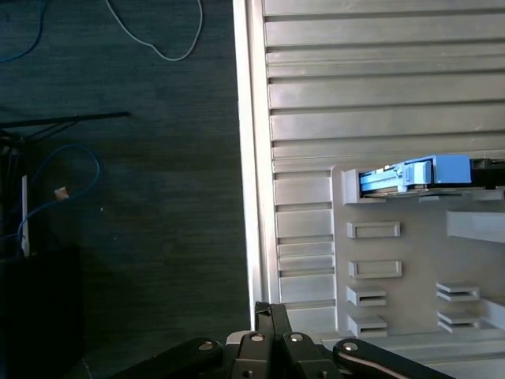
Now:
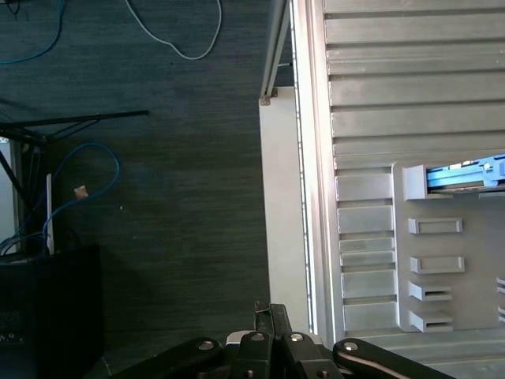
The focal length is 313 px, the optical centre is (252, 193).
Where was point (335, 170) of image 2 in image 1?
[274, 174]
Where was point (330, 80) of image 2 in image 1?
[269, 83]
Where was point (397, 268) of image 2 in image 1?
[335, 272]
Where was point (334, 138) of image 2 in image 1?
[273, 141]
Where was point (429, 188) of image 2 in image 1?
[362, 192]
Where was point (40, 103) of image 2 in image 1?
[21, 104]
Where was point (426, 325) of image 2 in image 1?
[360, 330]
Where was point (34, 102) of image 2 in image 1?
[14, 103]
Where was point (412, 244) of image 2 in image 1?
[350, 248]
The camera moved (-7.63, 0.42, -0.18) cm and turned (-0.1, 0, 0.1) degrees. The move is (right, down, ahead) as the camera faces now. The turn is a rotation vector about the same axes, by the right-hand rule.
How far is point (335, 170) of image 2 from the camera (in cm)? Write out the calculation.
Same point in image 1: (274, 174)
Lens distortion: small
Without the rotation = (274, 174) rotated by (0.1, 0, -0.1) degrees = (274, 173)
Disparity in x = 274 - 335 = -61 px
Pixels from centre = 274 - 252 = 22 px
Depth = (focal length · move right - pixels from centre · move ahead) / disparity = (313 · (-7.63) - 22 · (-0.18)) / (-61) = (-2388.19 - (-3.96)) / (-61) = -2384.23 / (-61) = 39.1 cm
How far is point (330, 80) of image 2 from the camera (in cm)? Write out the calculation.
Same point in image 1: (269, 83)
Lens distortion: small
Without the rotation = (269, 83) rotated by (0.1, 0, -0.1) degrees = (269, 82)
Disparity in x = 269 - 330 = -61 px
Pixels from centre = 269 - 252 = 17 px
Depth = (focal length · move right - pixels from centre · move ahead) / disparity = (313 · (-7.63) - 17 · (-0.18)) / (-61) = (-2388.19 - (-3.06)) / (-61) = -2385.13 / (-61) = 39.1 cm
